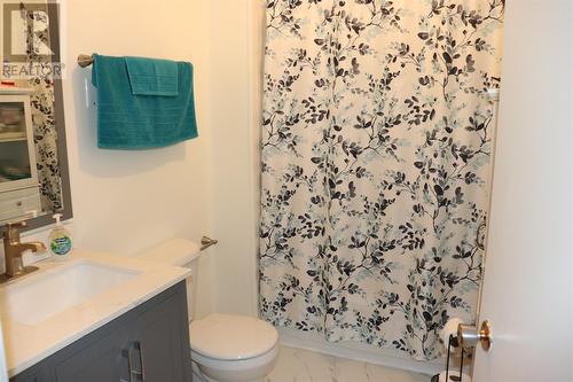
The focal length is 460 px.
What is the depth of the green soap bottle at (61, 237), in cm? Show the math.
Edge pixels: (59, 213), (61, 260)
Real size: about 16.2 cm
Size in the image = sqrt((61 - 59)^2 + (260 - 213)^2) = 47 px
Distance = focal length * real size / size in the image = 460 * 16.2 / 47 = 158.6 cm
